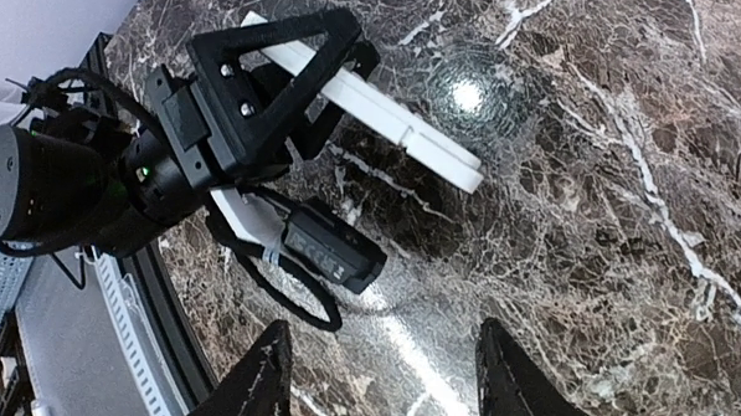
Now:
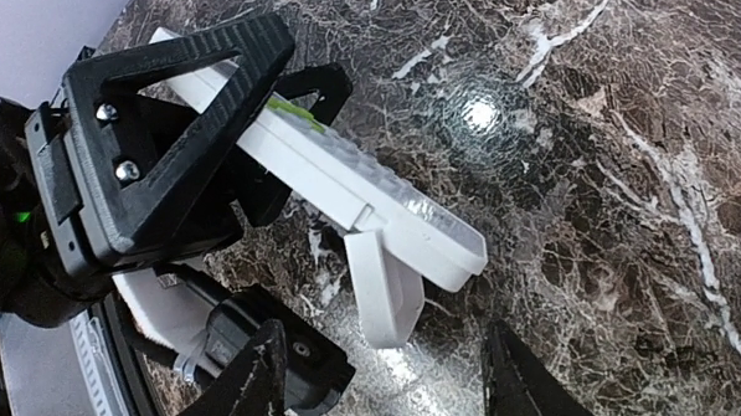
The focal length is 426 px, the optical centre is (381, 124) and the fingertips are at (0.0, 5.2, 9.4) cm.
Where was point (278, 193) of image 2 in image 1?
[321, 133]
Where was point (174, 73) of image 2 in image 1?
[269, 44]
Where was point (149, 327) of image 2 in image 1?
[242, 229]
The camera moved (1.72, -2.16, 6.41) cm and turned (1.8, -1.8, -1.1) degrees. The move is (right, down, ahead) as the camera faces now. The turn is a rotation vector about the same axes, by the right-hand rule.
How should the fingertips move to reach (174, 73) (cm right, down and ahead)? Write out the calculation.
In image 1: (269, 44)
Lens distortion: too large to triangulate
Depth ≈ 12.3 cm
Right of the camera ≈ -6.6 cm
Down from the camera ≈ -1.6 cm
From the fingertips = (right, down, depth) − fingertips = (-6.6, -1.6, 12.3) − (0.0, 5.2, 9.4) = (-6.6, -6.8, 2.9) cm
Would the fingertips close on that exact spot? no
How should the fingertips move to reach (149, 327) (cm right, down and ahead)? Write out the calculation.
In image 1: (242, 229)
Lens distortion: too large to triangulate
Depth ≈ 12.5 cm
Right of the camera ≈ -8.3 cm
Down from the camera ≈ 7.3 cm
From the fingertips = (right, down, depth) − fingertips = (-8.3, 7.3, 12.5) − (0.0, 5.2, 9.4) = (-8.3, 2.1, 3.1) cm
Would the fingertips close on that exact spot? no
